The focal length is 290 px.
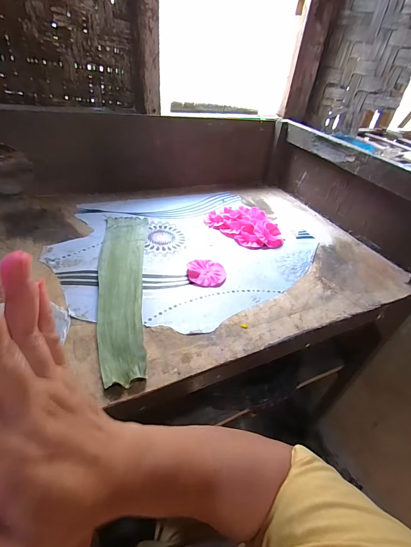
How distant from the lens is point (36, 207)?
623mm

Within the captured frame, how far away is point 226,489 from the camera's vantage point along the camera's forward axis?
0.729ft

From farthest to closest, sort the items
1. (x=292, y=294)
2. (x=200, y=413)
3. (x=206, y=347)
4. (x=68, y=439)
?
(x=200, y=413) → (x=292, y=294) → (x=206, y=347) → (x=68, y=439)

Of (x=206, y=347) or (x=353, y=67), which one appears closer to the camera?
(x=206, y=347)

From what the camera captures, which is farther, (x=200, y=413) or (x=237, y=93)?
(x=237, y=93)

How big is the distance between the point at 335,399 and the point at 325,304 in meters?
0.517

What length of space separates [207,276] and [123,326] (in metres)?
0.174

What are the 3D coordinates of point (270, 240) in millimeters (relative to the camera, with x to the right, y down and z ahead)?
(140, -71, 629)

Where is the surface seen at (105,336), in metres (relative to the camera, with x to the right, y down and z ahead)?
(-0.136, 0.085, 0.395)

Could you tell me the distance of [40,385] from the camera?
0.496ft

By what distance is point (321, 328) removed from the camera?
458 millimetres

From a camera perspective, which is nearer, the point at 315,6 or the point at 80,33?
the point at 80,33

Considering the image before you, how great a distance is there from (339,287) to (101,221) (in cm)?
49.6

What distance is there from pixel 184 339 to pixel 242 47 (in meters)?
0.946

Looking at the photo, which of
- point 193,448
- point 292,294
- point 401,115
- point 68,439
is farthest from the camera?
point 401,115

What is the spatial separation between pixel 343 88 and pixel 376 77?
0.318ft

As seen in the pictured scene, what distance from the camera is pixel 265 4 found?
2.704 ft

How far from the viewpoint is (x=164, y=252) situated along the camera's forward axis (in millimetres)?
567

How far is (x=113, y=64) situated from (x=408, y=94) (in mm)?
1055

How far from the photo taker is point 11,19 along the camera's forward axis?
2.036 feet

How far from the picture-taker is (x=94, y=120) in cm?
66.1

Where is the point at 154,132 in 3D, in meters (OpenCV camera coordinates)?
(-0.131, -0.362, 0.746)

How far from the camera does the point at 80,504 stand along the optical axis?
0.145 m
